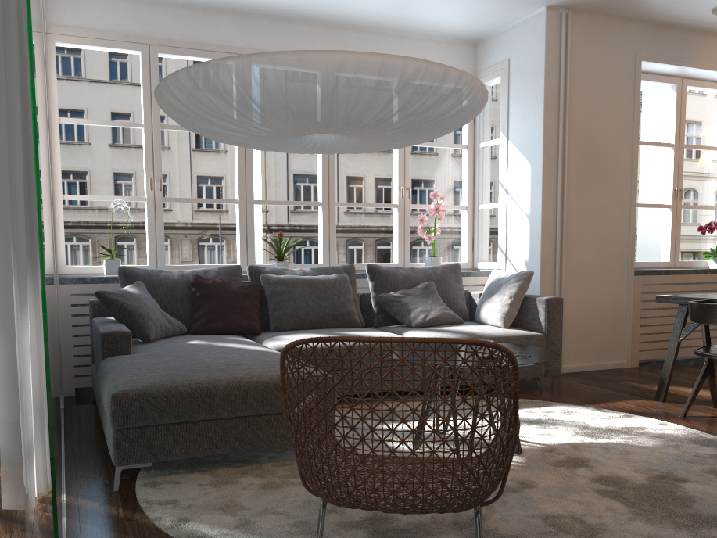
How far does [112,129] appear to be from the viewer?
5803 cm

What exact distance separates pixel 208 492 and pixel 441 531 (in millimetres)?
959

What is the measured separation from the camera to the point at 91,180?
58.0 meters

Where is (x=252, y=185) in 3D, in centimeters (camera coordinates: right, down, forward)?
(-83, -64, 546)

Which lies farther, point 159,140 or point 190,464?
point 159,140

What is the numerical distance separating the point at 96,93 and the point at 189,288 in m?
58.8

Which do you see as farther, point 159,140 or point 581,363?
point 581,363

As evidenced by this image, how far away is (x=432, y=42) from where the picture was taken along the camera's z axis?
19.9 feet

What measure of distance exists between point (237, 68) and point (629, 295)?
428 centimetres

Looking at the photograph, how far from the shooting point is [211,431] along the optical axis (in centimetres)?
285

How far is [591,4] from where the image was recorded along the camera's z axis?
5.34 m

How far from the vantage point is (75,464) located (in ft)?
10.0

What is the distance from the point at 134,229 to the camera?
191 ft

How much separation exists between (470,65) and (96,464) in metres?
4.66

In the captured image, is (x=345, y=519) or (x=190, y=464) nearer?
(x=345, y=519)

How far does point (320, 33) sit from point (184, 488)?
406cm

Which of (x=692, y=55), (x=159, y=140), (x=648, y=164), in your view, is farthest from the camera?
(x=648, y=164)

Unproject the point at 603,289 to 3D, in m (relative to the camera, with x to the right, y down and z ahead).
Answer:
(1.99, 0.17, 5.65)

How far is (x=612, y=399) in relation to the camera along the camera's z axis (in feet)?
14.7

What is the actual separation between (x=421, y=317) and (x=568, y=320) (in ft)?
4.60

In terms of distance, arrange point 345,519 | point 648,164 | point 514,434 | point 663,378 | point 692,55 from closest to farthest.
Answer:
point 514,434, point 345,519, point 663,378, point 692,55, point 648,164

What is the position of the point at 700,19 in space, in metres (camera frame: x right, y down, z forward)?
(2.71, -1.96, 5.70)

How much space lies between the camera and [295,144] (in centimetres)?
330
